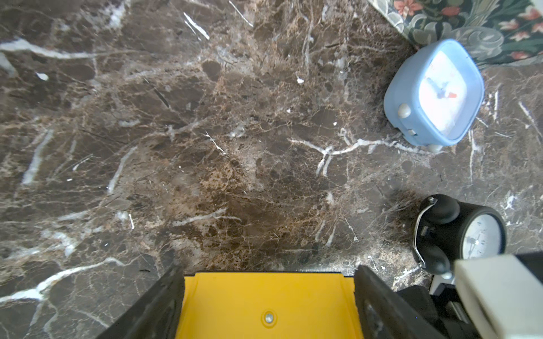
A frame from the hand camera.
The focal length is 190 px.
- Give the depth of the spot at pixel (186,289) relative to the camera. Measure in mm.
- It's roughly 103 mm from the lens.
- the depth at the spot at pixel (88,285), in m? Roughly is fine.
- About 0.16 m.
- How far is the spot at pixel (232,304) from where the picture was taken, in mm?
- I'd estimate 104 mm.
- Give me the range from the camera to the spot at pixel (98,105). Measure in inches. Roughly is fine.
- About 6 in.
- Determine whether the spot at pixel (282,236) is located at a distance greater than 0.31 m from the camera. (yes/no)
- No
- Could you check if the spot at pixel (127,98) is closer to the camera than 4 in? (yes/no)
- No
